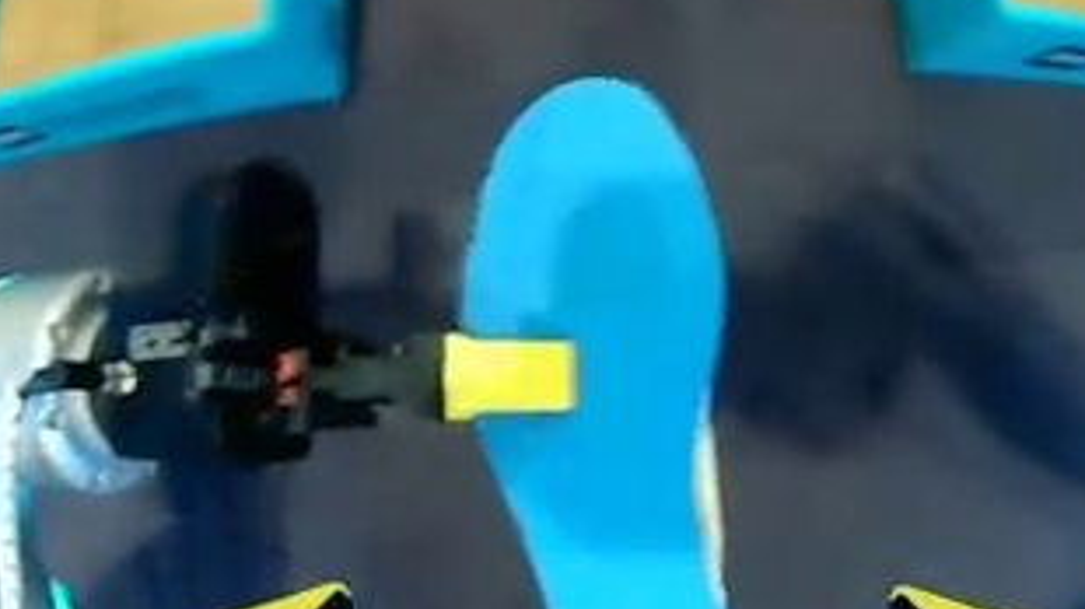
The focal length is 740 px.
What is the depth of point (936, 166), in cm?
50.4
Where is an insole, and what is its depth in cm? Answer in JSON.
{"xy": [610, 351], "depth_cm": 24.0}
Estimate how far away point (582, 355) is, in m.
0.239
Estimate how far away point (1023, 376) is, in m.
0.523
